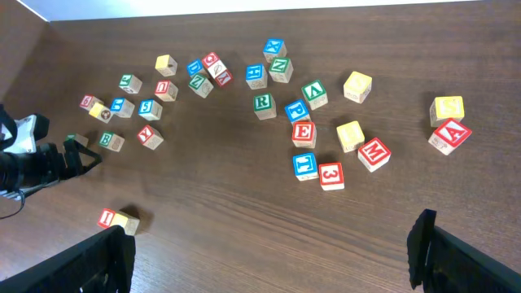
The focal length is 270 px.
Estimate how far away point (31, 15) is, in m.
0.829
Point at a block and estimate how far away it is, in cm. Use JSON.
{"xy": [449, 134], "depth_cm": 32.6}
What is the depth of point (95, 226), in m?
0.493
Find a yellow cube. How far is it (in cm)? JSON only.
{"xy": [448, 107], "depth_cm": 33.9}
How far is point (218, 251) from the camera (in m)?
0.400
